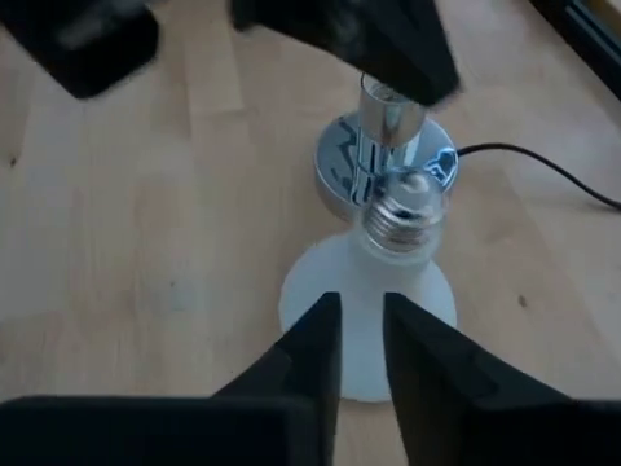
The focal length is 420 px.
Need depth of the spot at column 519, row 228 from the camera. Give it in millimeters. Roughly is fine.
Answer:
The camera is 270 mm from the spot at column 519, row 228.
Need depth of the spot at column 600, row 135 from the camera. Give it in millimeters. Roughly is fine.
Answer:
The camera is 312 mm from the spot at column 600, row 135.
Need depth of the spot at column 335, row 206 from the camera. Give it in millimeters. Roughly is fine.
Answer:
The camera is 276 mm from the spot at column 335, row 206.
Need depth of the spot at column 52, row 247 from the camera. Give it in millimeters. Roughly is fine.
Answer:
The camera is 275 mm from the spot at column 52, row 247.
Need depth of the spot at column 174, row 317 from the camera. Give it in millimeters. Roughly is fine.
Answer:
The camera is 246 mm from the spot at column 174, row 317.
